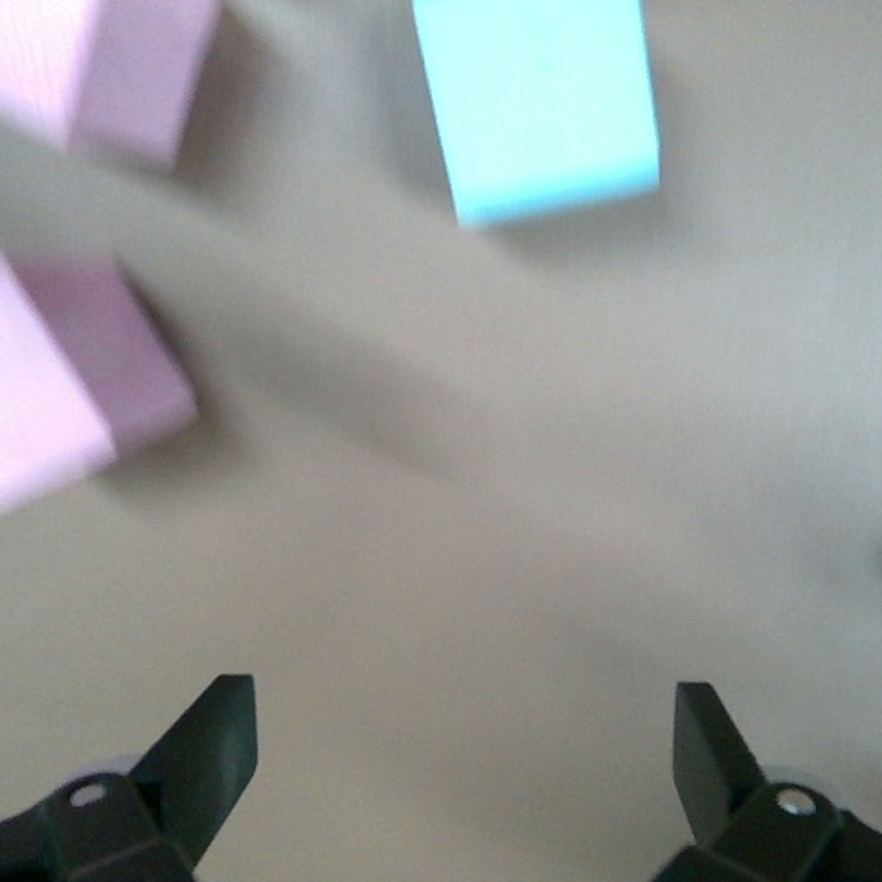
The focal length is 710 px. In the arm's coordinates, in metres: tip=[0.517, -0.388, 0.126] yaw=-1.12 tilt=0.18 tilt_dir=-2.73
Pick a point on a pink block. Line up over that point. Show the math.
Pink block: at (50, 377)
Where the gripper would land: (487, 516)
Offset right in the picture ~ -0.131 m
Offset up in the picture ~ 0.070 m
Picture right, in the arm's axes = (cos(yaw), sin(yaw)) = (cos(-1.12), sin(-1.12)) = (0.436, -0.900)
Picture up, in the arm's axes = (-sin(yaw), cos(yaw)) = (0.900, 0.436)
Move = offset right * picture right + offset up * picture up = -0.131 * (0.436, -0.900) + 0.070 * (0.900, 0.436) = (0.006, 0.148) m
Target = tip + move = (0.517, -0.388) + (0.006, 0.148) = (0.523, -0.240) m
Distance to move = sqrt(0.006**2 + 0.148**2) = 0.148 m
Lined up already (within 0.02 m)? 0.148 >= 0.02, so no
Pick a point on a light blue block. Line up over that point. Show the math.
Light blue block: at (539, 83)
Where the gripper would land: (487, 516)
Offset right in the picture ~ 0.021 m
Offset up in the picture ~ 0.147 m
Picture right, in the arm's axes = (cos(yaw), sin(yaw)) = (cos(-1.12), sin(-1.12)) = (0.436, -0.900)
Picture up, in the arm's axes = (-sin(yaw), cos(yaw)) = (0.900, 0.436)
Move = offset right * picture right + offset up * picture up = 0.021 * (0.436, -0.900) + 0.147 * (0.900, 0.436) = (0.141, 0.045) m
Target = tip + move = (0.517, -0.388) + (0.141, 0.045) = (0.658, -0.343) m
Distance to move = sqrt(0.141**2 + 0.045**2) = 0.148 m
Lined up already (within 0.02 m)? 0.148 >= 0.02, so no
